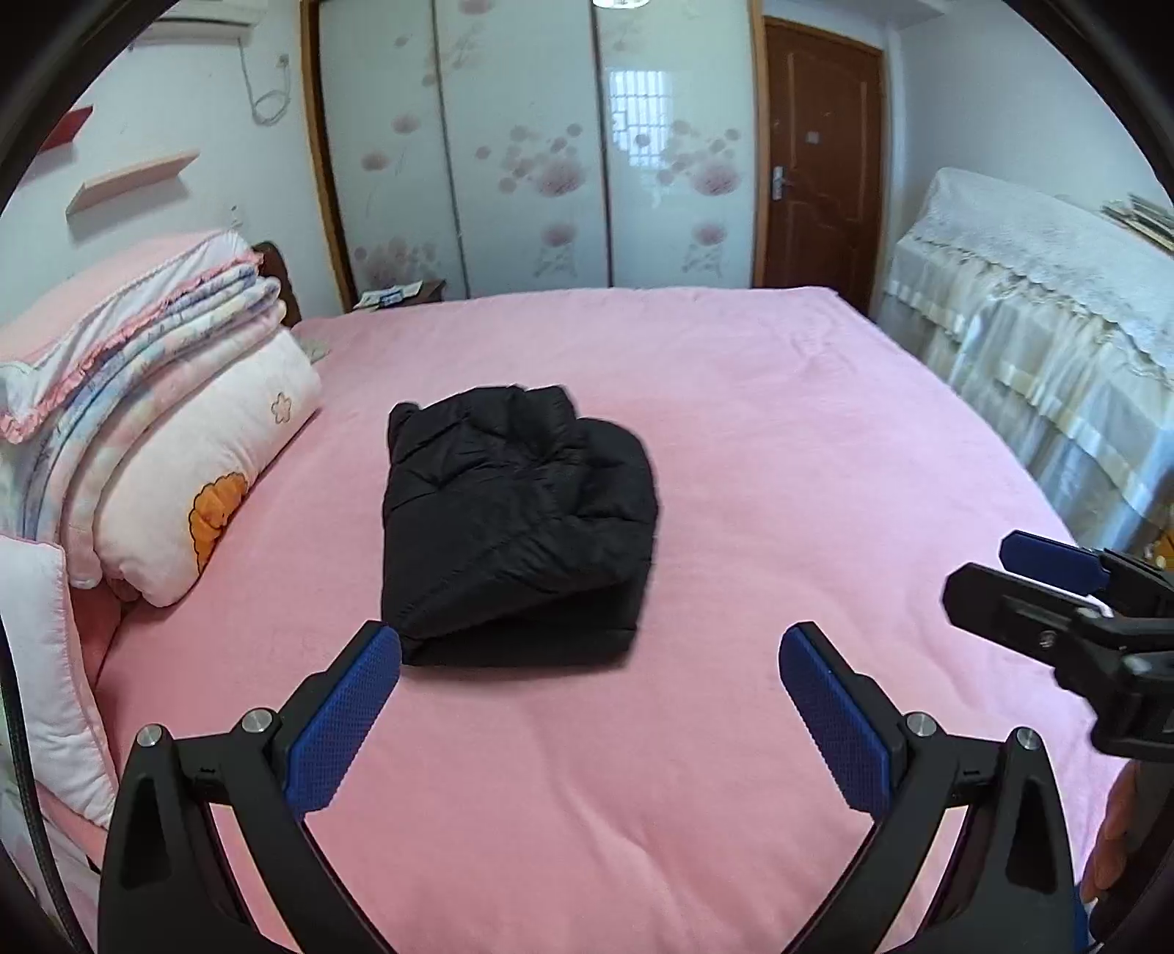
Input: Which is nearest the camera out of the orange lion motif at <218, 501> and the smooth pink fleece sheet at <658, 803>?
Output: the smooth pink fleece sheet
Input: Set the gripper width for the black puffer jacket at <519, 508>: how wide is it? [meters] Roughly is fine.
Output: about 0.25 meters
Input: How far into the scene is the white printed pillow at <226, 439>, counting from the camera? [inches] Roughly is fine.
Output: about 23 inches
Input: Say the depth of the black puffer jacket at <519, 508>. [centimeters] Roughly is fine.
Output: about 39 centimeters
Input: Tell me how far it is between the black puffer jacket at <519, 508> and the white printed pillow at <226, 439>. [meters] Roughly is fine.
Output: about 0.60 meters
